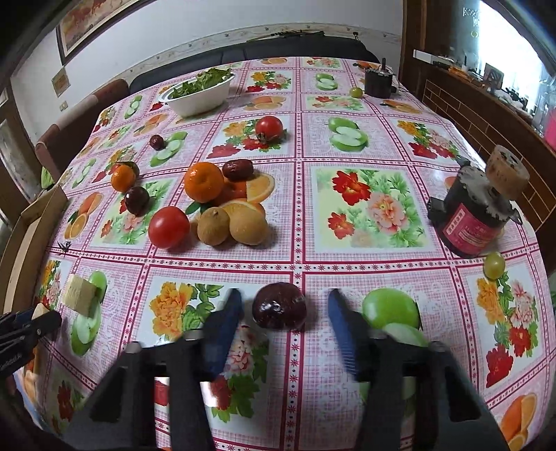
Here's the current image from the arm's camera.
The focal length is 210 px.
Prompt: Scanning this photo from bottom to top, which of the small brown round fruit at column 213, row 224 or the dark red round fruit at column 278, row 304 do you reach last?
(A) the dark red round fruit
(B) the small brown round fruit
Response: B

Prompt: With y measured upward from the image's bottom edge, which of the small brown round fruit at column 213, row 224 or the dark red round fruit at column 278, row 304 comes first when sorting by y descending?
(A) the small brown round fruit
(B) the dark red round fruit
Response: A

